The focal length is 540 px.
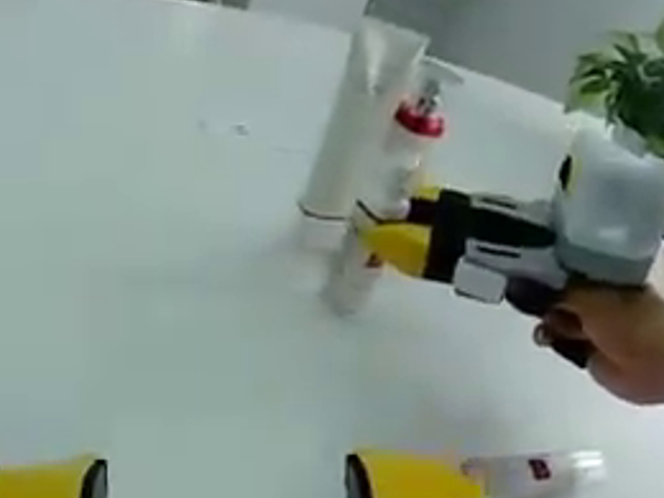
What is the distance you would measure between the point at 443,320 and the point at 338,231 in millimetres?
110

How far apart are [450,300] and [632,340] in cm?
17.7

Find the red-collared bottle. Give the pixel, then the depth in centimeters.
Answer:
[409, 144], 38.5 centimeters

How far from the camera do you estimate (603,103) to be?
996 millimetres

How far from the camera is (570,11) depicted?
2431 mm

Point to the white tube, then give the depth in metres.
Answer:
(358, 118), 0.368 metres

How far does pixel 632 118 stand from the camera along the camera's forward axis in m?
0.921

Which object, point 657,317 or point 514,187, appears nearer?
point 657,317

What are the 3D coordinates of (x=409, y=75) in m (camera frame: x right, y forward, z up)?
(0.059, 0.372, 0.122)

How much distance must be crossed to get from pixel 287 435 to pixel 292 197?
0.824ft

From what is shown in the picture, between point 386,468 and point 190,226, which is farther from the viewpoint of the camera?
point 190,226

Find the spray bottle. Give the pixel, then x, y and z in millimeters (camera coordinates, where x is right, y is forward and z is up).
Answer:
(353, 266), at (15, 369, -12)

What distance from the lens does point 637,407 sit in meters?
0.430

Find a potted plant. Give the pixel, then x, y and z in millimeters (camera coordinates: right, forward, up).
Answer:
(647, 90), at (619, 876, 280)

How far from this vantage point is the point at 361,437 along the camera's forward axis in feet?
0.982

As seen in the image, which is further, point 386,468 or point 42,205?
point 42,205

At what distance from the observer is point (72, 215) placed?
35.1cm

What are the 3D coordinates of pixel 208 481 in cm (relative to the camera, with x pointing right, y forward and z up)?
(-5.6, 24.1, -11.4)

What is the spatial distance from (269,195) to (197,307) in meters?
0.168

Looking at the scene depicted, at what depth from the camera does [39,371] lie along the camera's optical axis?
0.804ft

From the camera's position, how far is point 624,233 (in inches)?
10.86
